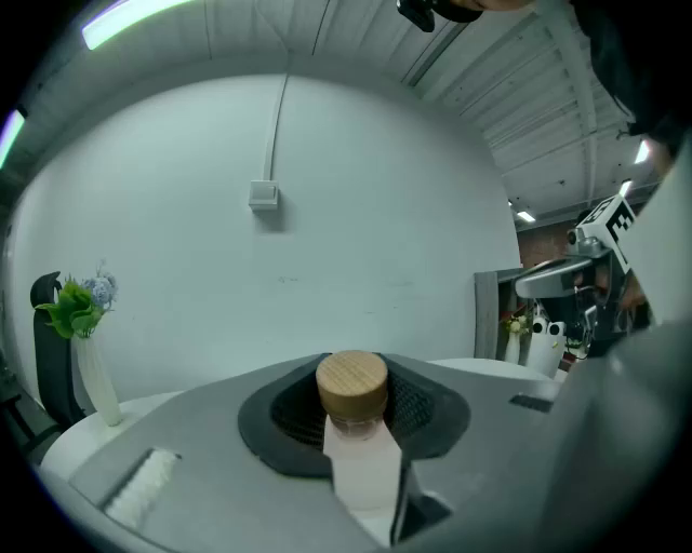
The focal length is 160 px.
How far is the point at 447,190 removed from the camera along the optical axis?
2.434ft

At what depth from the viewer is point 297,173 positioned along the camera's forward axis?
48.9 cm

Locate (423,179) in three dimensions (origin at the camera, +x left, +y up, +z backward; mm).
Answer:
(-367, 477, -684)

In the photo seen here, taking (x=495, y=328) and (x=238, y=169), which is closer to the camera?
(x=238, y=169)

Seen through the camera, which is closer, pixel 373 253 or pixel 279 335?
pixel 279 335

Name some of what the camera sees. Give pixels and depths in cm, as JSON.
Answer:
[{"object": "small bottle", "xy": [353, 391], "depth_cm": 6.5}]

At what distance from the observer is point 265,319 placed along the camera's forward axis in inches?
17.08

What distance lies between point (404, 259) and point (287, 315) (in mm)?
465

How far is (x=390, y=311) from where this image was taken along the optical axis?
1.884ft

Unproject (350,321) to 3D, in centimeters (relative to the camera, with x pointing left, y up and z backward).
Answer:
(-1.0, -14.5, -52.3)

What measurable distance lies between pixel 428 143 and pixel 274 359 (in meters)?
1.285

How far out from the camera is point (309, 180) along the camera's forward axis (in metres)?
0.502

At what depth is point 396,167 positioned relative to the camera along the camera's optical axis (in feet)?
2.073

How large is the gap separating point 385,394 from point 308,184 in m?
0.590

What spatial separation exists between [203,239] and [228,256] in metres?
0.099

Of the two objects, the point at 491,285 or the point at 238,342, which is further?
the point at 491,285

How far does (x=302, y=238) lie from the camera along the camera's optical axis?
0.486 meters

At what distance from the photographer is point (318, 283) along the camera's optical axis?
0.495 m
